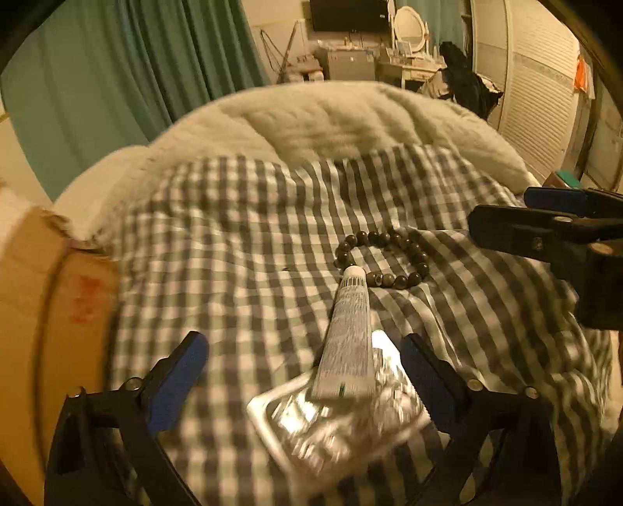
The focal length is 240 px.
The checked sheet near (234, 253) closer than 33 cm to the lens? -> Yes
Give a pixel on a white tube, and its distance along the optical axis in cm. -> (349, 331), 14.1 cm
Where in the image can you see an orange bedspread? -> I can't tell, because I don't see any orange bedspread.
